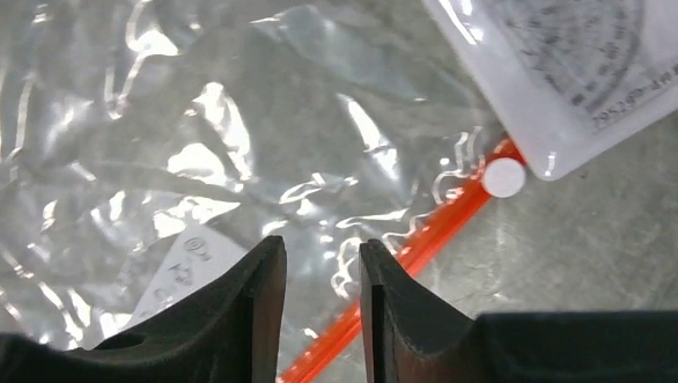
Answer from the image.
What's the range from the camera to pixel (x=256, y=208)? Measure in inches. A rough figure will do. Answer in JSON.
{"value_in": 9}
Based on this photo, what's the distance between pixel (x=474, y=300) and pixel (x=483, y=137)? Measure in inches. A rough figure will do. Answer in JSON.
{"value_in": 3}
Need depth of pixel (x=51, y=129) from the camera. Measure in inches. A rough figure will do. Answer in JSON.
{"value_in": 9}
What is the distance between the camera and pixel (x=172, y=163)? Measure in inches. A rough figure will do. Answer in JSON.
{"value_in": 9}
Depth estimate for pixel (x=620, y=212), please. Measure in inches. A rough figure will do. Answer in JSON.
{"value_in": 8}
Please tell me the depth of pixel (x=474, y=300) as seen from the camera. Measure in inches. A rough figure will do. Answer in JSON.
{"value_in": 9}
